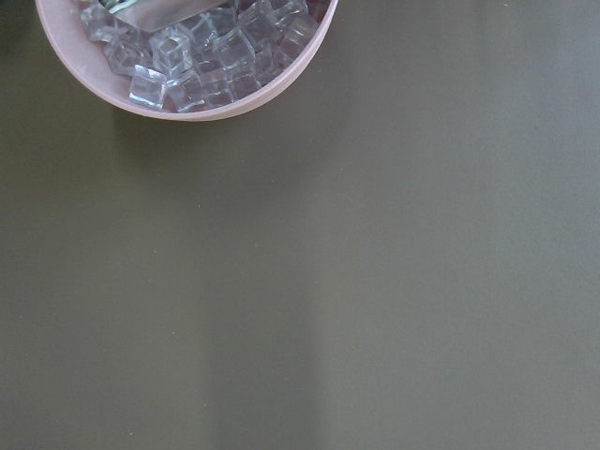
**Question:** Is the distance from the camera to the surface at x=163, y=152 smaller than the distance from the camera to the surface at x=200, y=16? True or false?
**Answer:** false

**Question:** Give the depth of the surface at x=208, y=99 relative to the camera.
**Answer:** 26.2 cm

**Question:** What's the camera depth reading for the surface at x=270, y=48?
**Answer:** 25.2 cm

**Question:** Give me the depth of the surface at x=24, y=221.
**Answer:** 32.4 cm

